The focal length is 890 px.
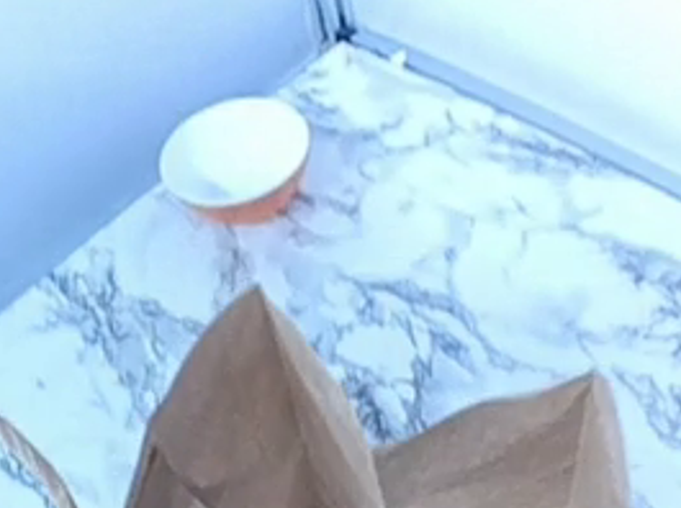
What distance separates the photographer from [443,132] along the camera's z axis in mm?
734

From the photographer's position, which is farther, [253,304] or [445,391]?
[445,391]

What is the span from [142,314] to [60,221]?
0.509ft

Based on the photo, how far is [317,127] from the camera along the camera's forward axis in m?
0.760

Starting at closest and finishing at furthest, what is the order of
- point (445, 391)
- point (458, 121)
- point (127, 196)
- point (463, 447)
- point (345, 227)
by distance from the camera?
point (463, 447), point (445, 391), point (345, 227), point (458, 121), point (127, 196)

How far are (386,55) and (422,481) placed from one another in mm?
644

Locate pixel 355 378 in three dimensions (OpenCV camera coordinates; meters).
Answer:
(0.011, 0.083, 0.587)

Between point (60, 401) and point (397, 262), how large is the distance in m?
0.264

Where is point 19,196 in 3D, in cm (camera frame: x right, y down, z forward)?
(-26.7, -5.1, 70.8)

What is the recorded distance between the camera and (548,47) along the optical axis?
71.0 centimetres

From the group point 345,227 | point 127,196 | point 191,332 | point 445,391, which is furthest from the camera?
point 127,196

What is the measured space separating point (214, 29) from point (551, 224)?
35.5cm

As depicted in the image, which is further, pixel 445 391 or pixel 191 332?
pixel 191 332

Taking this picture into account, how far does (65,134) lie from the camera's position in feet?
2.351

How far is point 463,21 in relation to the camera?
2.506 ft

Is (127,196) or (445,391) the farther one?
(127,196)

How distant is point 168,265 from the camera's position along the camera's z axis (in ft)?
2.239

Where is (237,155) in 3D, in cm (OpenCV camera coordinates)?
(-8.2, -8.0, 71.3)

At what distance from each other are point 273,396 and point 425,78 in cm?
57.7

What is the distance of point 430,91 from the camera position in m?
0.769

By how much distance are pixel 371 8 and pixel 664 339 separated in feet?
1.470

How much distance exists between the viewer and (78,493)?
1.828ft

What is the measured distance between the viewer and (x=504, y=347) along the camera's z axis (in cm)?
58.6
